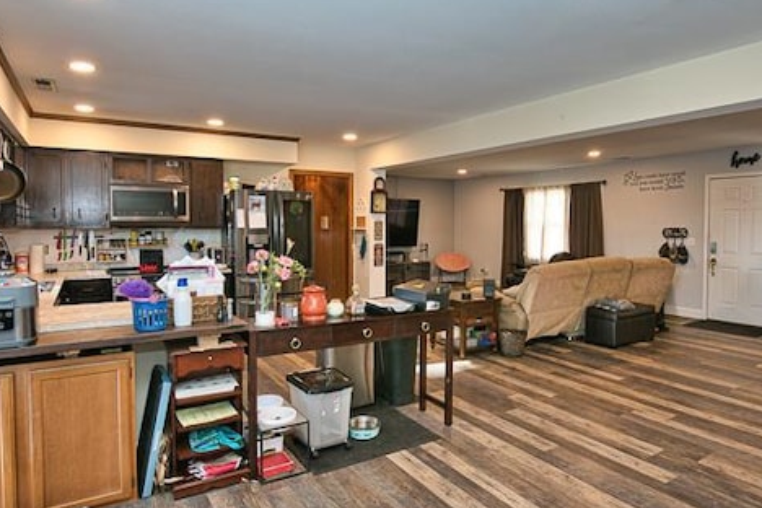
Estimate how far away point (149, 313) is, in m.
2.58
